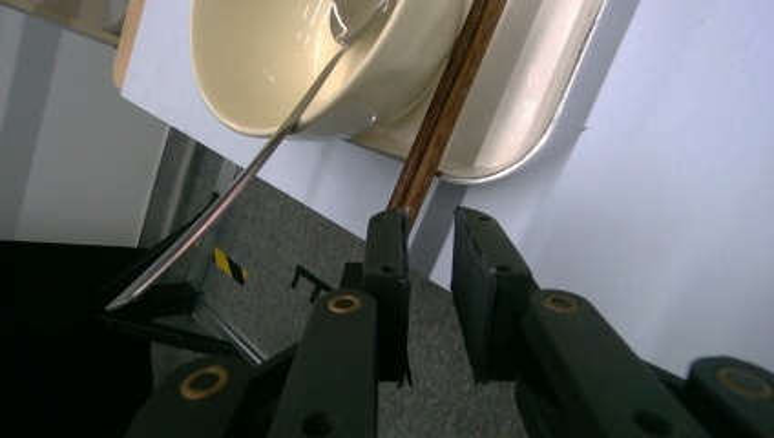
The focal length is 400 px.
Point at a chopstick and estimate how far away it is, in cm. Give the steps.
Position in the image: (468, 50)
Endpoints: (432, 102), (459, 113)
Size in pixels = √((459 − 432)² + (113 − 102)²) = 29 px
Actual size ≈ 1.0 cm
Distance = focal length × actual size / size in pixels = 400 × 1.0 / 29 = 13.8 cm
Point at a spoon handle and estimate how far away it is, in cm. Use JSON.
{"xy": [260, 161], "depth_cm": 11.4}
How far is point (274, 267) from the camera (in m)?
1.121
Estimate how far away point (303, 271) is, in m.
1.057
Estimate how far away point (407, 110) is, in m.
0.162
